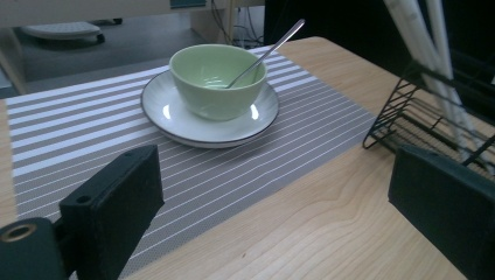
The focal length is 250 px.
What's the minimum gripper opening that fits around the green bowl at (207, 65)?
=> 11 centimeters
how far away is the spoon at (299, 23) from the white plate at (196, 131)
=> 19 centimeters
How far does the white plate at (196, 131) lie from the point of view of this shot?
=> 32 centimeters
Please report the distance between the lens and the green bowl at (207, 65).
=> 36 centimeters
